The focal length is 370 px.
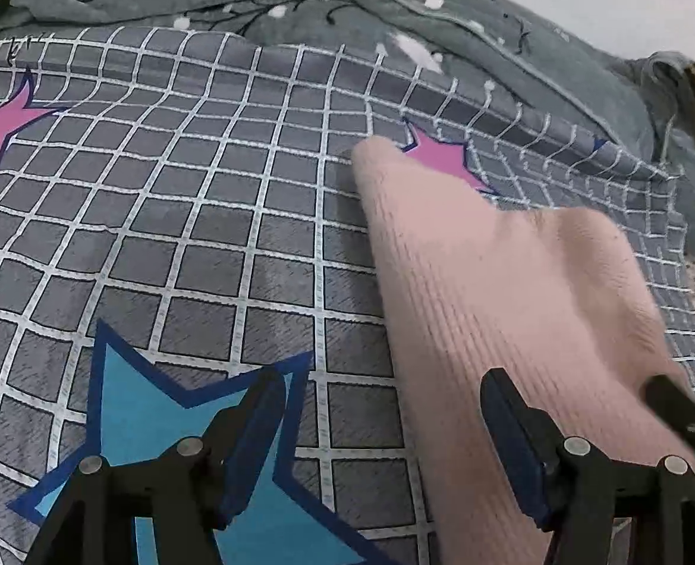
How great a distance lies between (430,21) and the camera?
347mm

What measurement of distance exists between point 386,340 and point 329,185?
135mm

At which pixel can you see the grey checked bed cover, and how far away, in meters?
(181, 235), 0.213 meters

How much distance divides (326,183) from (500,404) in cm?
22.1

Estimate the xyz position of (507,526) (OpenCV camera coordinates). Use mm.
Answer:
(56, 89, 102)

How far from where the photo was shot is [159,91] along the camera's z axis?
11.99 inches

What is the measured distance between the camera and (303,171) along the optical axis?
11.01 inches

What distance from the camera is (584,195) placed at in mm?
426

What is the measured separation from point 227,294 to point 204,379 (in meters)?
0.051

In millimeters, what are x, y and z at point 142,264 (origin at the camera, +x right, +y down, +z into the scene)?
(-121, -10, 193)

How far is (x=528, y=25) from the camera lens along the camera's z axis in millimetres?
423

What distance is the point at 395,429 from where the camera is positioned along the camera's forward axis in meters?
0.168

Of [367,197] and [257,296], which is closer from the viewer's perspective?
[257,296]

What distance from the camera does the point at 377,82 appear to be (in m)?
0.353

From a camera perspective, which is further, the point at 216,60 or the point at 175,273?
the point at 216,60

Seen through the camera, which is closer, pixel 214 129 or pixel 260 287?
pixel 260 287

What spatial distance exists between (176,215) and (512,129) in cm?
37.4

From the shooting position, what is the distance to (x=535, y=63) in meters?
0.377
